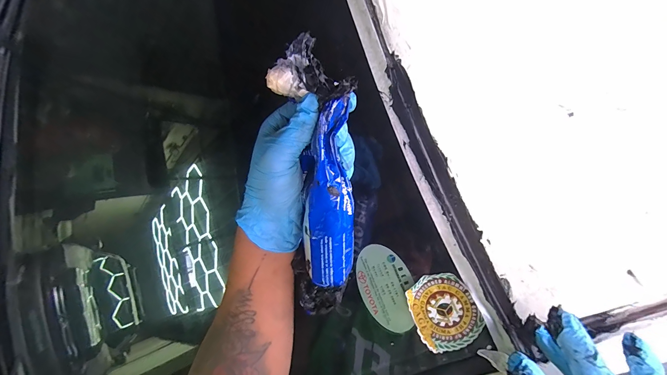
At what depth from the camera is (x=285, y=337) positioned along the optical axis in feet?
0.927

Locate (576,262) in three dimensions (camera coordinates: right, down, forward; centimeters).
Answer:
(21.2, 6.5, 25.6)

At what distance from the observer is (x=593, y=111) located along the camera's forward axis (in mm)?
280

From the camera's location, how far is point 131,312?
4.453ft

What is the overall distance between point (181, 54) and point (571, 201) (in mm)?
1364

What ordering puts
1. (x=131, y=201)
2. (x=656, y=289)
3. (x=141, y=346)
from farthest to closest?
(x=131, y=201) > (x=141, y=346) > (x=656, y=289)

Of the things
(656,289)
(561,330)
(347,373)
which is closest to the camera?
(561,330)

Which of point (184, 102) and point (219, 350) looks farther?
point (184, 102)

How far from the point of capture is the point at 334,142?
21.7cm

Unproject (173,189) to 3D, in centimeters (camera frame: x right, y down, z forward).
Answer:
(-86.5, 1.3, 157.9)

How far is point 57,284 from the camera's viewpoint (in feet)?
4.763

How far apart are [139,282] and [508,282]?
1.691 m

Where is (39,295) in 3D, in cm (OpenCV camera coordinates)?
(-139.3, 51.2, 138.9)

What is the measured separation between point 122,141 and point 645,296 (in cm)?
147.1

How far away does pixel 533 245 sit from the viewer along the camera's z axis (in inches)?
10.29

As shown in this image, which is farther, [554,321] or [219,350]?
[219,350]

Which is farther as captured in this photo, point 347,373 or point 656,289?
point 347,373

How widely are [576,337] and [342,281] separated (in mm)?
164

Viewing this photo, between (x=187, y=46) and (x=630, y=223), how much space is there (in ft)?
4.619

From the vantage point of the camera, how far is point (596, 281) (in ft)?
0.831

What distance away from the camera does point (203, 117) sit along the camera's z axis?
1.503 metres

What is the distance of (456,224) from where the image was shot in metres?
0.276

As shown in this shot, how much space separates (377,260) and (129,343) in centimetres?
133.0
